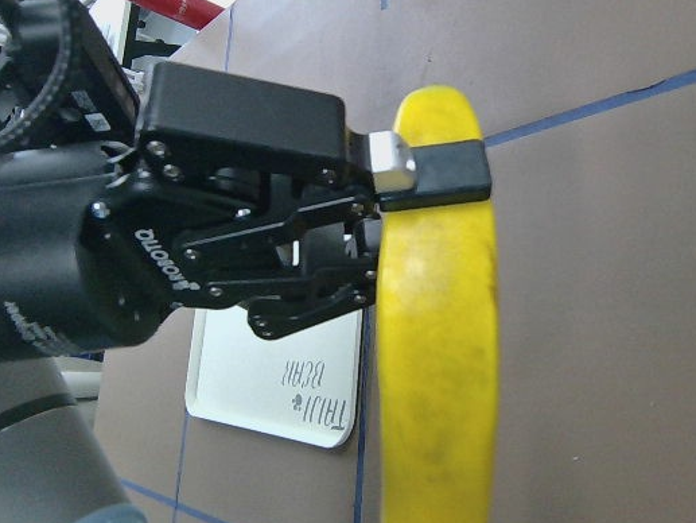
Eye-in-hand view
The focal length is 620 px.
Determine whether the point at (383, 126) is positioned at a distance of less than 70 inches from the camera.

Yes

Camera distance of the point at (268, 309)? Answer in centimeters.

Along the camera's viewing axis, the point at (268, 309) is 27.8 centimeters out.

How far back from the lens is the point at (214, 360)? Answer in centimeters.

The depth of the point at (214, 360) is 88.9 centimeters.

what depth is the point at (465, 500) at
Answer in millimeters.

In this image, the depth of the point at (465, 500) is roughly 210 millimeters.

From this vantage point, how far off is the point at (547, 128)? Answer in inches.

The estimated depth of the point at (547, 128) from the camera is 19.7 inches.

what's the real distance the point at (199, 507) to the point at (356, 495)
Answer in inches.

A straight line from the point at (199, 507) to the point at (356, 495) would be 13.0 inches long.

